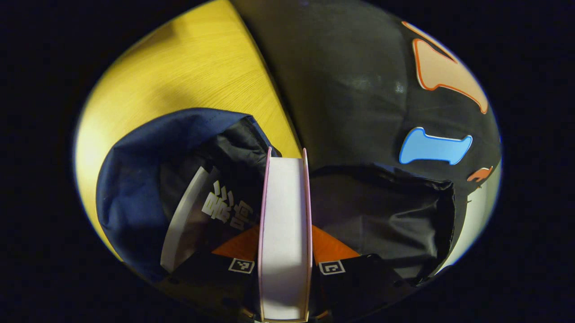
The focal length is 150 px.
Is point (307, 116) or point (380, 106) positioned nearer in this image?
point (380, 106)

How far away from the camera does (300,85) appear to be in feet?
0.898

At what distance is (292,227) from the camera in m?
0.096

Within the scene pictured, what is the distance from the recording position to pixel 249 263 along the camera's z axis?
6.6 cm

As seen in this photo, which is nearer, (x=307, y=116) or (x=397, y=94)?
(x=397, y=94)

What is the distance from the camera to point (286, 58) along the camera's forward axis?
219 mm

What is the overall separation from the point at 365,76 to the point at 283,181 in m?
0.265

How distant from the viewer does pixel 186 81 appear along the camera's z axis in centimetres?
12.6

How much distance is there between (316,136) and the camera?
0.405m

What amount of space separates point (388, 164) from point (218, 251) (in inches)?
19.71

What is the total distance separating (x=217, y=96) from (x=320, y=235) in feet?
0.799

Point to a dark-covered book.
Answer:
(215,211)

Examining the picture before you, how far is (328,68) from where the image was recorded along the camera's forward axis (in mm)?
211

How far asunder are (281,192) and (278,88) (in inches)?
12.18

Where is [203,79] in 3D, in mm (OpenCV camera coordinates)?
(-124, -143, 150)

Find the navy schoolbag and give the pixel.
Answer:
[130, 179]

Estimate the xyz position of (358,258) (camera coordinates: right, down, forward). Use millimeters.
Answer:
(44, 67, 63)

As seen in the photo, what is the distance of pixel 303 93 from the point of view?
0.292 meters

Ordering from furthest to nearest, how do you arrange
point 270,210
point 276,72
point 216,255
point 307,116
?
point 307,116, point 276,72, point 270,210, point 216,255
